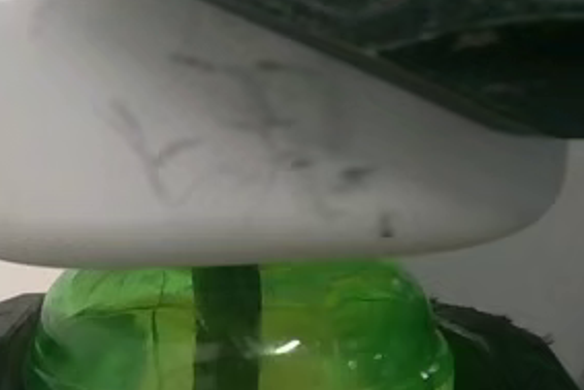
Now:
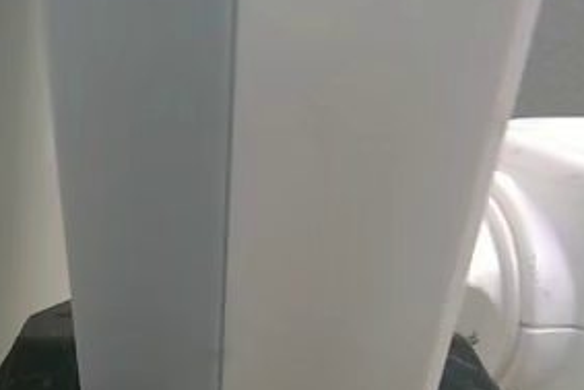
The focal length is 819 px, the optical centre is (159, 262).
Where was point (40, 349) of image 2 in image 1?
on the gripper
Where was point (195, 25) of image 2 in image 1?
out of view
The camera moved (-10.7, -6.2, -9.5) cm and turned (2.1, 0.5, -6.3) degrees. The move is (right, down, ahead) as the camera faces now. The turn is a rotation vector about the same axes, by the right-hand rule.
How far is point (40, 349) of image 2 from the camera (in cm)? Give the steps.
In image 1: it moves with the camera, so can't triangulate
Depth: about 7.8 cm
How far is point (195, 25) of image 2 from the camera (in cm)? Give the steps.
In image 1: out of view, so can't triangulate
Depth: about 5.0 cm
